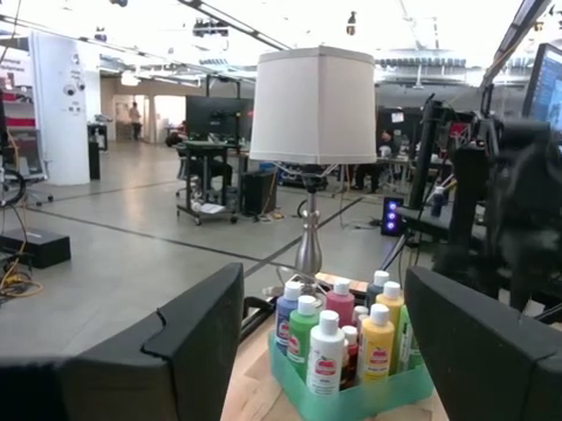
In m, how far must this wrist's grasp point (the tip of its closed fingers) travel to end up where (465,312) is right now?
0.04

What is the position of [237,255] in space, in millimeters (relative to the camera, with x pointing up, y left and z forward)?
(-348, 337, 2937)

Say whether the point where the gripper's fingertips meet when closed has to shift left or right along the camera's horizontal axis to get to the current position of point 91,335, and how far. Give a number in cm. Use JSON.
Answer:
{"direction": "left", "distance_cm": 96.8}

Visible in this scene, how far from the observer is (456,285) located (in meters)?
0.09

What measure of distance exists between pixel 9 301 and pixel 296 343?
7.482 feet

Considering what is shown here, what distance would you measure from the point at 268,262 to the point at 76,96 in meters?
3.12

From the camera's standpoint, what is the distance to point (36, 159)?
4.00m

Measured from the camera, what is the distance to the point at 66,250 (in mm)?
2746

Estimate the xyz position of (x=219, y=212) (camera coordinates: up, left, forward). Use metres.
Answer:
(-0.018, 0.604, 3.764)

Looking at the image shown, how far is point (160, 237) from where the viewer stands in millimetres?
3156

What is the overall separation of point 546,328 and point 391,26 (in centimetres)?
549.1

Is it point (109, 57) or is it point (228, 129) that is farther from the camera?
point (109, 57)

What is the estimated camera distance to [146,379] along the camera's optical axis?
52 mm

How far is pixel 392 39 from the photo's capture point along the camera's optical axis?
4889 millimetres

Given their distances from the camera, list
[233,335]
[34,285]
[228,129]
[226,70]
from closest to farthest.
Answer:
[233,335] < [34,285] < [228,129] < [226,70]

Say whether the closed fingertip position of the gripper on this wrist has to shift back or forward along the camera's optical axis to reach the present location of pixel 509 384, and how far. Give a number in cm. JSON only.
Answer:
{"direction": "back", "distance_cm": 4.7}

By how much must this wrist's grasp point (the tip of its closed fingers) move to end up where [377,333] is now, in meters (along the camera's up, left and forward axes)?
(-0.138, -0.110, 0.370)

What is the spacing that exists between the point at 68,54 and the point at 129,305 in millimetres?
3323

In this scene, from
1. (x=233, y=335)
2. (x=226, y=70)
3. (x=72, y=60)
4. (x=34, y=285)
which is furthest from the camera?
(x=226, y=70)

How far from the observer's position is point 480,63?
4.84m

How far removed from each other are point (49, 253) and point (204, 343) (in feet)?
9.91

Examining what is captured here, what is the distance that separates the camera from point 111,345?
2.49 inches

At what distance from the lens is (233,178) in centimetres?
406.0

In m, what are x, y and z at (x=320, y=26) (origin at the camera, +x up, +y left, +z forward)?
(2.370, -0.505, 4.862)

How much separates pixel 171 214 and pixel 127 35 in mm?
2721

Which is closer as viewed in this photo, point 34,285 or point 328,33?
point 34,285
